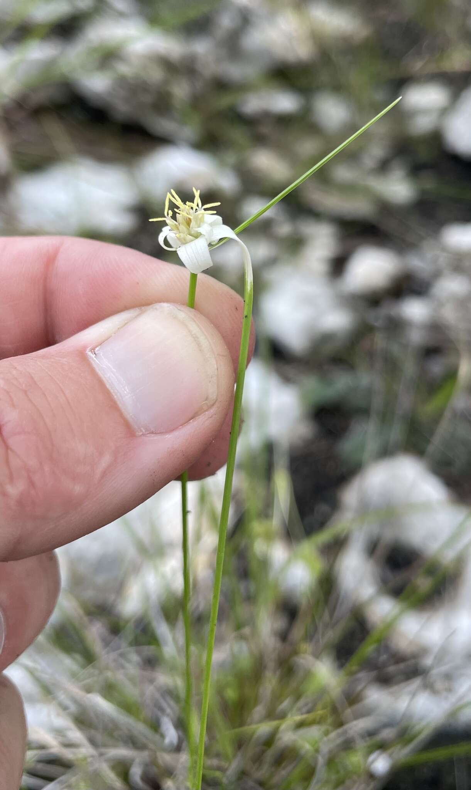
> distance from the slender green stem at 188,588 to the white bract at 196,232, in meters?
Straight line: 0.044 m.
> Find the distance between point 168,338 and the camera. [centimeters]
I'd say 11.9 cm.
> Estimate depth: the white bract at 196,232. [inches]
Its depth is about 4.1 in.
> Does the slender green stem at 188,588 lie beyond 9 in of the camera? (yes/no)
No.
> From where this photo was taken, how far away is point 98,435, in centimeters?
I'd say 11.4 cm.
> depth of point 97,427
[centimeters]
Depth: 11.4 cm.
